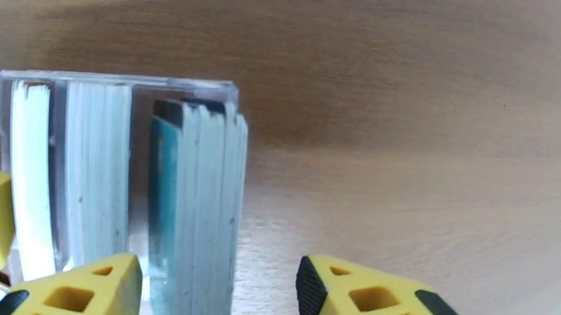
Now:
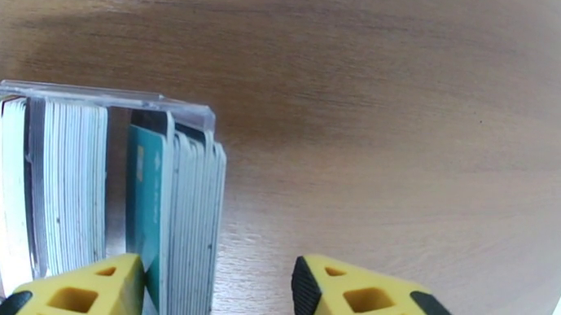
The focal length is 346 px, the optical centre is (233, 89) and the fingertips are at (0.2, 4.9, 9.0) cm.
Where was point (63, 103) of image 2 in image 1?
[87, 83]
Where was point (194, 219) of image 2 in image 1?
[215, 192]
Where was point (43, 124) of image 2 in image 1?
[67, 105]
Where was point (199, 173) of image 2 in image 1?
[220, 144]
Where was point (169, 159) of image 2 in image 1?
[189, 131]
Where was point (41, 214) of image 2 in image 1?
[64, 197]
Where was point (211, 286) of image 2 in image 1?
[233, 265]
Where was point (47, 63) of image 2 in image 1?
[72, 52]
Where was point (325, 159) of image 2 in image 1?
[350, 143]
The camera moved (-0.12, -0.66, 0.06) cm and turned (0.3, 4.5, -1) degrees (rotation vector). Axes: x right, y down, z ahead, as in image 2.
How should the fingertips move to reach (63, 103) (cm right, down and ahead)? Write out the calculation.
Match in image 1: (87, 83)
Lens distortion: too large to triangulate
Estimated depth ≈ 9.6 cm
Right of the camera ≈ -5.2 cm
Down from the camera ≈ 0.4 cm
Offset = (right, down, depth) - fingertips = (-5.2, 0.4, 9.6) - (0.2, 4.9, 9.0) = (-5.4, -4.5, 0.6) cm
Between the fingers? no
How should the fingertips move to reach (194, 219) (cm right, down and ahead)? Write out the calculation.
Match in image 1: (215, 192)
Lens distortion: too large to triangulate
Estimated depth ≈ 8.5 cm
Right of the camera ≈ -1.0 cm
Down from the camera ≈ 3.4 cm
Offset = (right, down, depth) - fingertips = (-1.0, 3.4, 8.5) - (0.2, 4.9, 9.0) = (-1.2, -1.5, -0.5) cm
Between the fingers? maybe
